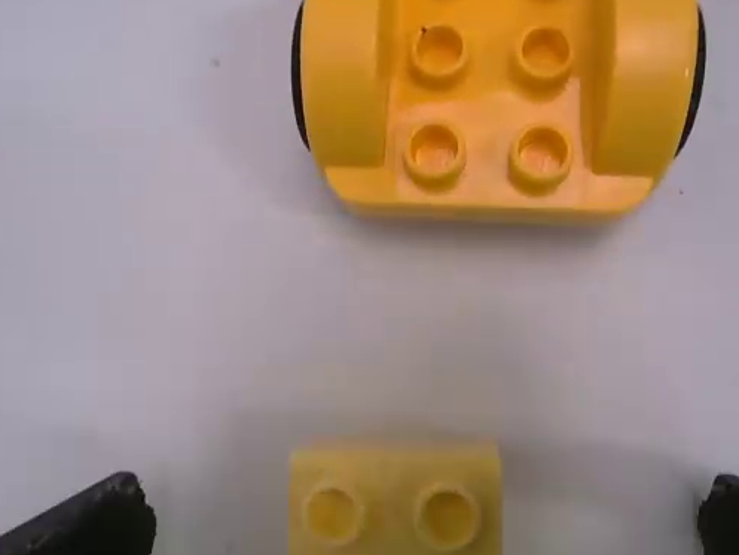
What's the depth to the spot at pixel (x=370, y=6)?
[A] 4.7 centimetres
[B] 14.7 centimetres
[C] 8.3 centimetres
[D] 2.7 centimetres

[C] 8.3 centimetres

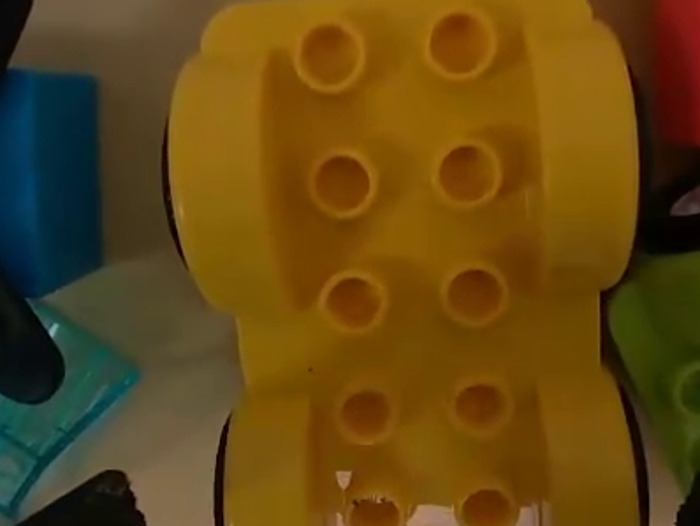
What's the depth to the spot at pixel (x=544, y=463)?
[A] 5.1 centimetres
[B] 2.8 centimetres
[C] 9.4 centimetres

[C] 9.4 centimetres

